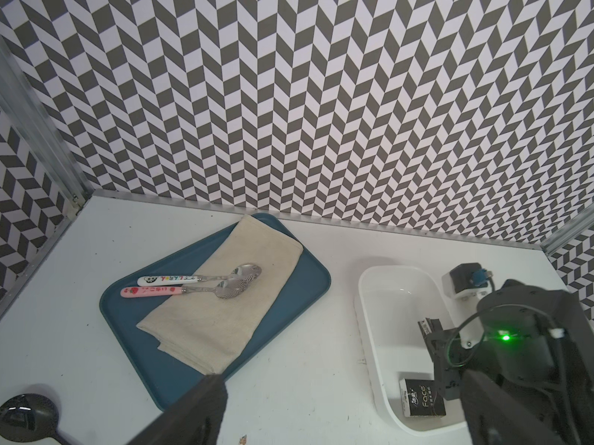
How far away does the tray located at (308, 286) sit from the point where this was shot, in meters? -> About 0.477m
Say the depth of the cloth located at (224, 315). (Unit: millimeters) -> About 414mm
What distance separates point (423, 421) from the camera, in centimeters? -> About 33.8cm
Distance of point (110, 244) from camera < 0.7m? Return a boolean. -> True
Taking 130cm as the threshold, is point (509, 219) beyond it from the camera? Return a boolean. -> False
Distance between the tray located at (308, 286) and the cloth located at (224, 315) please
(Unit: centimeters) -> About 15.7cm
